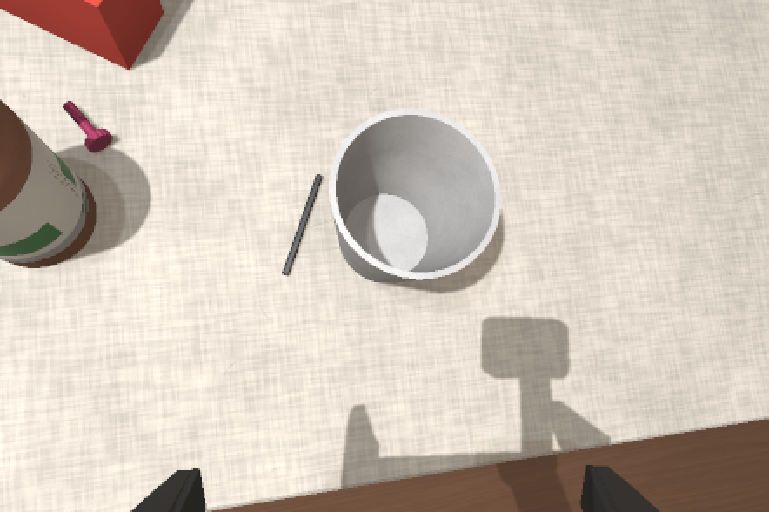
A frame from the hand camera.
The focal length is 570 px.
- If I want the fingers aimed exactly at the bolt, how do I shift them without going forward in cm?
- Left 16.3 centimetres / up 6.0 centimetres.
- wrist view, how much up or down to line the jaws with the bottle in cm?
- Up 5.1 centimetres.
- Check whether the driver bit lies right of the TCP. (yes/no)
- No.
